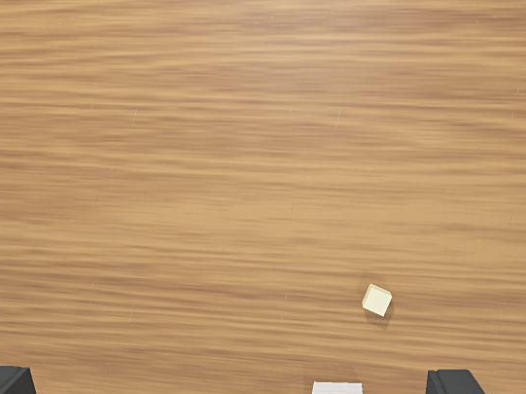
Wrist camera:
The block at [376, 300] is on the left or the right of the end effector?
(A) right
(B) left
(A)
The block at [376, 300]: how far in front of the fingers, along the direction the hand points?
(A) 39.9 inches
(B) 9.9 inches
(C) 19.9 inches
(B)
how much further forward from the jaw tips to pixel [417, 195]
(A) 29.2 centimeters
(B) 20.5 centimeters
(A)
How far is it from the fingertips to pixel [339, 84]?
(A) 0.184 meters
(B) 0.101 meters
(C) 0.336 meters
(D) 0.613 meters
(C)
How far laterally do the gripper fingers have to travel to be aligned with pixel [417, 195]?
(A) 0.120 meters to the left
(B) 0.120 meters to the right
(B)
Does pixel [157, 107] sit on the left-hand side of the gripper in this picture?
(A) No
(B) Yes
(B)
